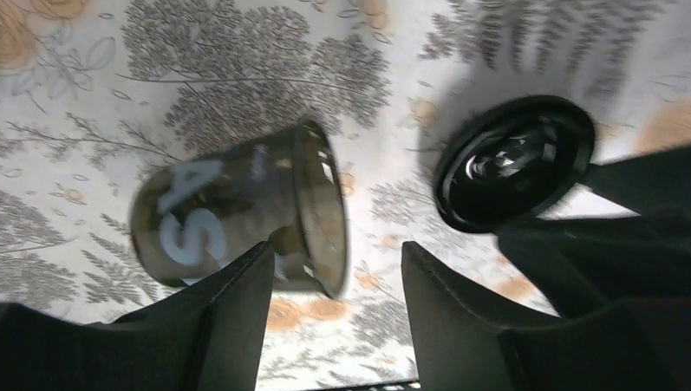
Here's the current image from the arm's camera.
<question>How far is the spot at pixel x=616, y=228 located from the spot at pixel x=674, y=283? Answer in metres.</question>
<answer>0.021 metres</answer>
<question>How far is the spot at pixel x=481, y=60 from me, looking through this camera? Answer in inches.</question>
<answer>7.5 inches</answer>
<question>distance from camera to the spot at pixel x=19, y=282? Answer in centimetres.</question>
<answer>26.0 centimetres</answer>
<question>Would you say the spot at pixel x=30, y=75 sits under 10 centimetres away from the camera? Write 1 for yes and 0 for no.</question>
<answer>0</answer>
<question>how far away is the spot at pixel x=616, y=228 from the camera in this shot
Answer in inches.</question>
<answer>4.7 inches</answer>
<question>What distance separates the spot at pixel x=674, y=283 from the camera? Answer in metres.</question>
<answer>0.109 metres</answer>
